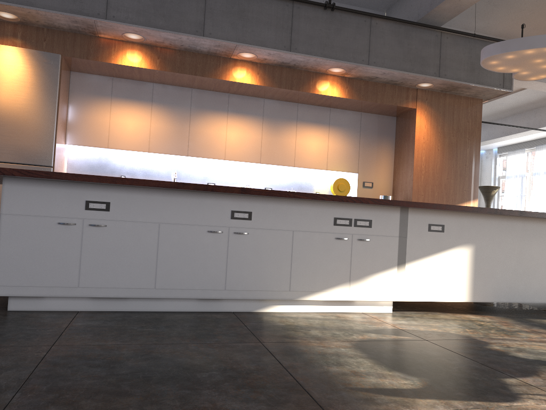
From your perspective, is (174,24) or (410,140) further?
(410,140)

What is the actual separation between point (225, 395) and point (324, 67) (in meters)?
4.84

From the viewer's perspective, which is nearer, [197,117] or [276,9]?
[276,9]

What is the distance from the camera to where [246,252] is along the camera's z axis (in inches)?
144

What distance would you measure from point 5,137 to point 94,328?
126 inches

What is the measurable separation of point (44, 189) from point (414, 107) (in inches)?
192

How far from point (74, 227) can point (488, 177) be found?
16325 mm

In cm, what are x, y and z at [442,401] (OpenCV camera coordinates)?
(61, 76, 193)

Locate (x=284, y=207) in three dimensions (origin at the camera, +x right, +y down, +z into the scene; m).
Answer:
(-0.07, -0.06, 3.76)

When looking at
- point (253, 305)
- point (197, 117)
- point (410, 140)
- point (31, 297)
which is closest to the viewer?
point (31, 297)

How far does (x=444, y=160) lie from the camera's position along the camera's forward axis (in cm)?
664

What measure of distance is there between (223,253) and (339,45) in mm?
3291

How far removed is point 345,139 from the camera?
681cm

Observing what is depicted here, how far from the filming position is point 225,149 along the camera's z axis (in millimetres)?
6298

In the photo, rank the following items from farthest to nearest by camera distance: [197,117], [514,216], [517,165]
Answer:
[517,165] → [197,117] → [514,216]

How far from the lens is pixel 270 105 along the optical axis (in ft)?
21.3

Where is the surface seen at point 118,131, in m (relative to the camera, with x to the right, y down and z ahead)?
(-2.18, -1.05, 5.91)

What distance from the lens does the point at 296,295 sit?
3.78 m

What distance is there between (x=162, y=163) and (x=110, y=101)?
0.99 meters

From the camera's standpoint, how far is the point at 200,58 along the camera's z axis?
5675 mm

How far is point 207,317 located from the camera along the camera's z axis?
133 inches

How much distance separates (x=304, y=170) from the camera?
687 cm
